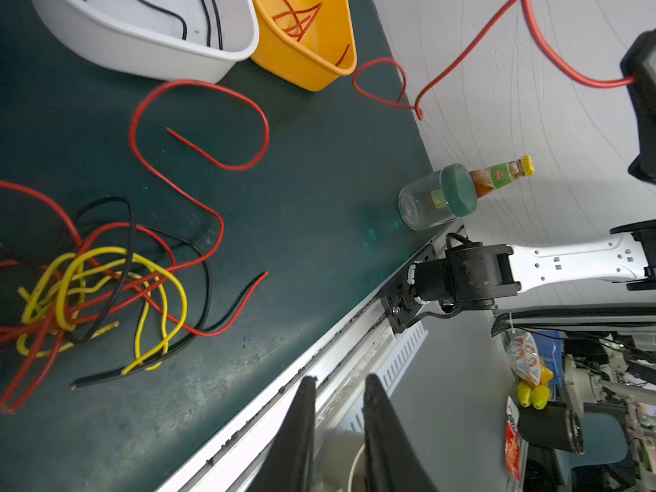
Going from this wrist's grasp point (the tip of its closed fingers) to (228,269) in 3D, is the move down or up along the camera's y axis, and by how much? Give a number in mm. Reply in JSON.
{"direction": "up", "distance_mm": 27}

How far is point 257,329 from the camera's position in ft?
0.917

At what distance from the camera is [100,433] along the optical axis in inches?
7.65

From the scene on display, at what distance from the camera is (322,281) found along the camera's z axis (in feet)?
1.135

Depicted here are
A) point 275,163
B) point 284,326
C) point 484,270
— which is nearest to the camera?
point 284,326

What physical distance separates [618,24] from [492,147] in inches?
9.61

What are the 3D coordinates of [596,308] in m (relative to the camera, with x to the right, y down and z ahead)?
(0.594, 0.128, 0.590)

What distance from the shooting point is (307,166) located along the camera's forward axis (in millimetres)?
366

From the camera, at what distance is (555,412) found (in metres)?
0.631

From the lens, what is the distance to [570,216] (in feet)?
1.799

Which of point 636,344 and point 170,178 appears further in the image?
point 636,344

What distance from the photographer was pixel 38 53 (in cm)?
20.5

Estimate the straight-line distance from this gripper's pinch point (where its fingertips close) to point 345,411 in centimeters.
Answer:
27.1

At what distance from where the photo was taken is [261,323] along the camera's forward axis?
28.4 centimetres

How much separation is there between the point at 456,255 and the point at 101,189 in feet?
1.300

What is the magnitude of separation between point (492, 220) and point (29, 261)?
0.750 meters

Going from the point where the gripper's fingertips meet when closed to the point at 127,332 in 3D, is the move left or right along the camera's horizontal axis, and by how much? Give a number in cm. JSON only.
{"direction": "left", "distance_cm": 15.1}

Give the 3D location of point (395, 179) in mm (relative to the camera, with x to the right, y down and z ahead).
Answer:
(128, -118, 513)

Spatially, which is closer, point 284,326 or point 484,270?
point 284,326

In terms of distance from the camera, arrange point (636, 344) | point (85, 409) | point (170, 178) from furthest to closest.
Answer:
point (636, 344) > point (170, 178) > point (85, 409)

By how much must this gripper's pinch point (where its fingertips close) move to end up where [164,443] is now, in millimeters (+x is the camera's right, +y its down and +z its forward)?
(-124, 90, 120)

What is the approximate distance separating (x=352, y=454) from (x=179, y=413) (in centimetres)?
15.8

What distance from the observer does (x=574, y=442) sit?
59.5 centimetres

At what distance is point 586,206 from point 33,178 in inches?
31.14

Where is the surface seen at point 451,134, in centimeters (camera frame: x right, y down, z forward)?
(29.4, -24.8, 63.6)

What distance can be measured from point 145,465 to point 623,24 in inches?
31.78

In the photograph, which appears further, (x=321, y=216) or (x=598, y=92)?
(x=598, y=92)
